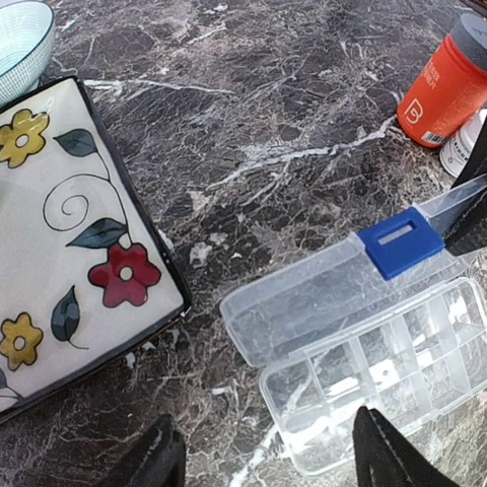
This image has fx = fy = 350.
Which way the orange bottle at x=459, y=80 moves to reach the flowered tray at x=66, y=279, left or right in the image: left.
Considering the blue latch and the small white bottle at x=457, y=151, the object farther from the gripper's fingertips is the small white bottle.
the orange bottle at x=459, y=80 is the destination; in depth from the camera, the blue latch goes farther
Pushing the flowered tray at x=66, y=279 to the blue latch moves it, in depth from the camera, closer
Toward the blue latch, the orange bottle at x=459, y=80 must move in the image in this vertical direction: down.
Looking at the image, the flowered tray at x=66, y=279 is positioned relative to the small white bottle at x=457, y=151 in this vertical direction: down.
